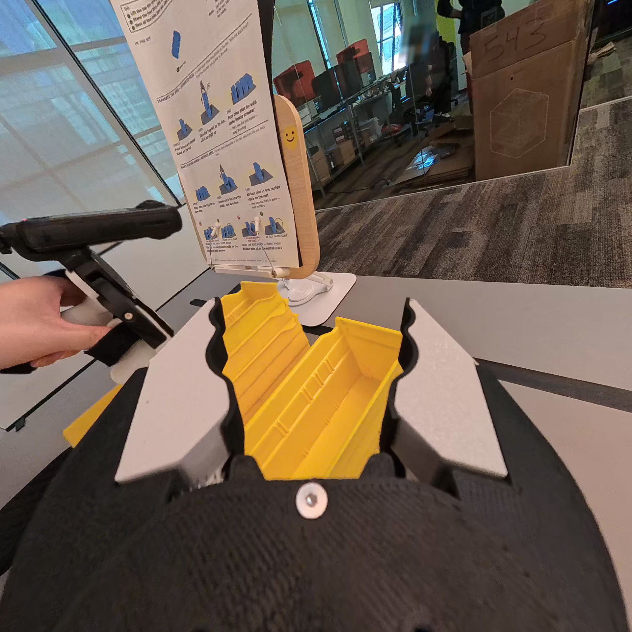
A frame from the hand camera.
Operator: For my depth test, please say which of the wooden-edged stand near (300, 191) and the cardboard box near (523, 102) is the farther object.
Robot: cardboard box
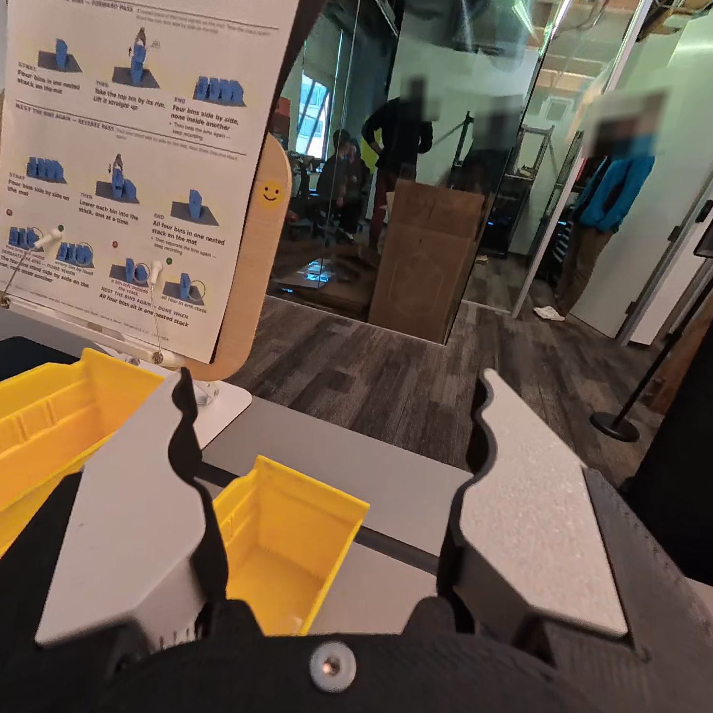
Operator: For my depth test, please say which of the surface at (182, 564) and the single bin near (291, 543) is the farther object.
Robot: single bin near (291, 543)
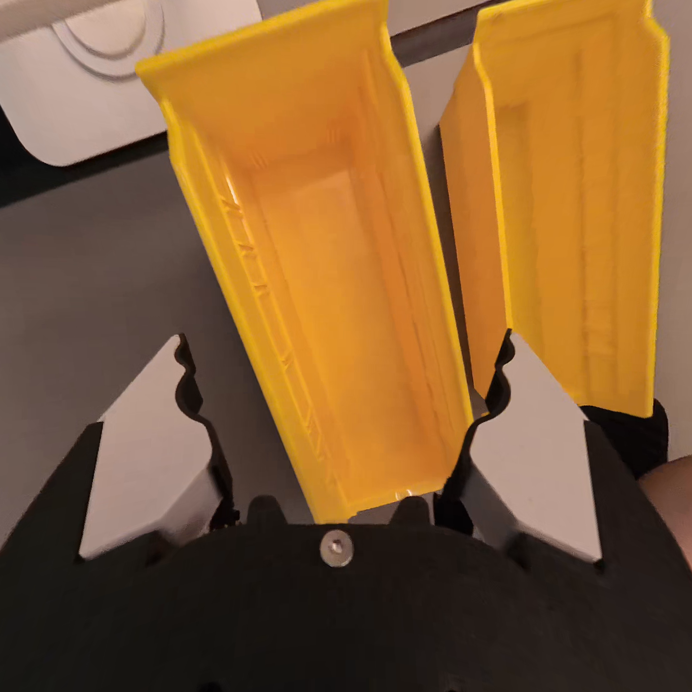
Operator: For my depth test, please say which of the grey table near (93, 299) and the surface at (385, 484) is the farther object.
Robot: grey table near (93, 299)
